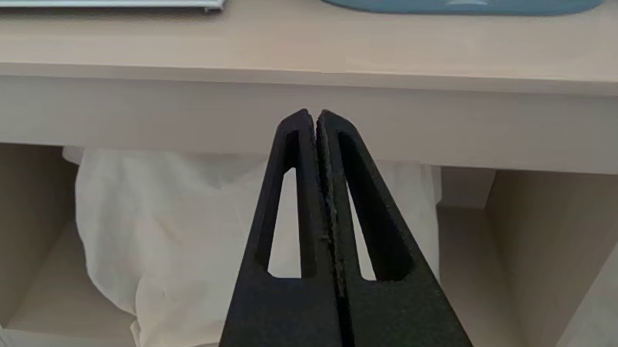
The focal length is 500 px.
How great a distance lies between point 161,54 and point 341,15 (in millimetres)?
189

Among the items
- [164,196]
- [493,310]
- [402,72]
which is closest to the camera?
[402,72]

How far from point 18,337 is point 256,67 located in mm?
660

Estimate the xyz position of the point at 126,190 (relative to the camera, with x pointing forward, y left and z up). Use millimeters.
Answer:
(677, 253, -22)

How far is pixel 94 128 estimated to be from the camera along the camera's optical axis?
48.5cm

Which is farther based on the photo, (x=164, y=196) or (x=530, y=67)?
(x=164, y=196)

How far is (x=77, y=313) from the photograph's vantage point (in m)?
0.80

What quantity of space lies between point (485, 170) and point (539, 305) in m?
0.28

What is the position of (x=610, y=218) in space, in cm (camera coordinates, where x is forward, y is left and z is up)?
(59.4, -34.3, -5.0)

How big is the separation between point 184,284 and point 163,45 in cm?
41.5

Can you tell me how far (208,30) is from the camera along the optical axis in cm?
48.2

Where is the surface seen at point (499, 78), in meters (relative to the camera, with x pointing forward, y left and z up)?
(0.422, -0.157, 0.079)

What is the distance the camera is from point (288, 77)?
428mm

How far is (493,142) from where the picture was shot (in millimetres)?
472

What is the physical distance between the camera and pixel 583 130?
0.46 m

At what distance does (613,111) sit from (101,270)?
694 millimetres

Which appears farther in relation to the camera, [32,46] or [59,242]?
[59,242]

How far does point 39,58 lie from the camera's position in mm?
436

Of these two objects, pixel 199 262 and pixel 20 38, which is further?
pixel 199 262

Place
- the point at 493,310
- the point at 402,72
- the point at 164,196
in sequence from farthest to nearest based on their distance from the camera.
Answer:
the point at 493,310 > the point at 164,196 > the point at 402,72

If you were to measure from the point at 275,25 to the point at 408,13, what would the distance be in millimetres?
139

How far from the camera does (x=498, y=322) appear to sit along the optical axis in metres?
0.82

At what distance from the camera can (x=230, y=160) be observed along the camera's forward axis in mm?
643
